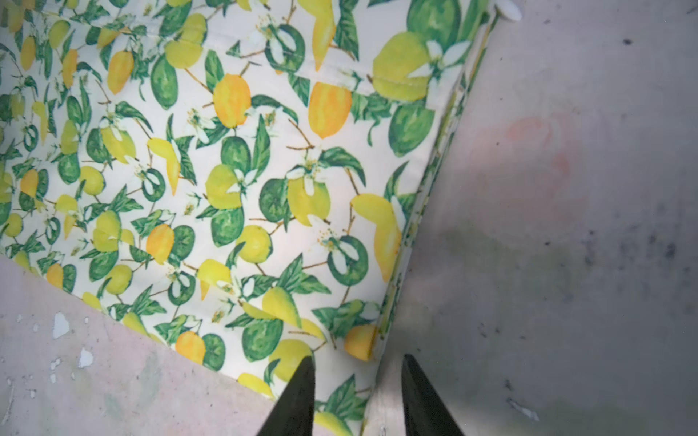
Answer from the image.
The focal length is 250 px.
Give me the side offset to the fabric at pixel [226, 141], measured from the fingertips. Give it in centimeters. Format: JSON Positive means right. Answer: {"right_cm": -6.6}
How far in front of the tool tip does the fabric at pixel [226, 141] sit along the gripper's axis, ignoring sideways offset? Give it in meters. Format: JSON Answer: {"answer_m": 0.068}
